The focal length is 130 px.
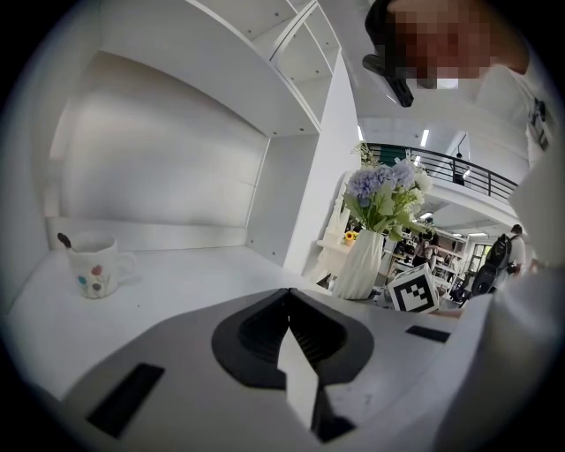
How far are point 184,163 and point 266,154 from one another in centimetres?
33.6

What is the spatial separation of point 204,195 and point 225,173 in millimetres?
117

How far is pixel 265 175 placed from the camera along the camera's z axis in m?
0.551

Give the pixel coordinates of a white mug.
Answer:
[94, 263]

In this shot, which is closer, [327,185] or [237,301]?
[237,301]

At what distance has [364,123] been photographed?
3.641m

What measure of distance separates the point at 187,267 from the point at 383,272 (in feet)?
10.992

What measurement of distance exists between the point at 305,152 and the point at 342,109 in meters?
1.047

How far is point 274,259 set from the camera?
0.514 meters

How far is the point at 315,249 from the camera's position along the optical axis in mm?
1313

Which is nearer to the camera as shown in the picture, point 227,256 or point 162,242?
point 162,242

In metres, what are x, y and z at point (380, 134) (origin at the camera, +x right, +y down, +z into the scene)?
(3.223, -3.038, 3.384)

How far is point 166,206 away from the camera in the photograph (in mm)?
337

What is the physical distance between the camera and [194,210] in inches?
16.33

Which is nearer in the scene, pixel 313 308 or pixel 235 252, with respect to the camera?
pixel 313 308

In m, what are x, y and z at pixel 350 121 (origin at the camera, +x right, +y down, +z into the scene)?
(0.724, -1.154, 1.173)

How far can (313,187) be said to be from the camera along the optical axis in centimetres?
92.0

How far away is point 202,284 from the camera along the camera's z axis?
0.898ft

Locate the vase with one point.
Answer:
(361, 265)
